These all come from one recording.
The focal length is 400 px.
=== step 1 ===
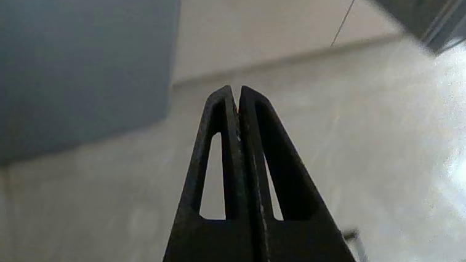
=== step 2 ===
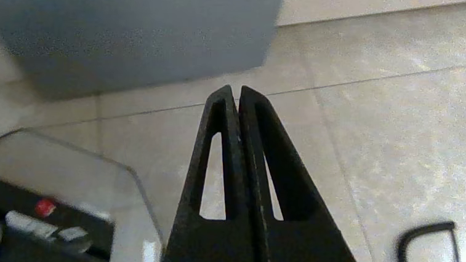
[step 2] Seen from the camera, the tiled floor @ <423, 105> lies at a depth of 1.15 metres.
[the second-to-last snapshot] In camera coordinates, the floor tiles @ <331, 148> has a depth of 1.27 metres.
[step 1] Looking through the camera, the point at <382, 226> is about 1.14 metres away.
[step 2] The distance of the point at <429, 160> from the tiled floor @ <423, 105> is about 0.16 metres.
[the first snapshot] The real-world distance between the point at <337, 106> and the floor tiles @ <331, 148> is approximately 0.17 metres.
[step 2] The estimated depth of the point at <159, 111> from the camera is 1.09 metres.
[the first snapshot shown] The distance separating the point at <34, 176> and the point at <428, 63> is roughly 1.43 metres.
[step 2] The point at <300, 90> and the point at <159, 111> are 0.40 metres apart.
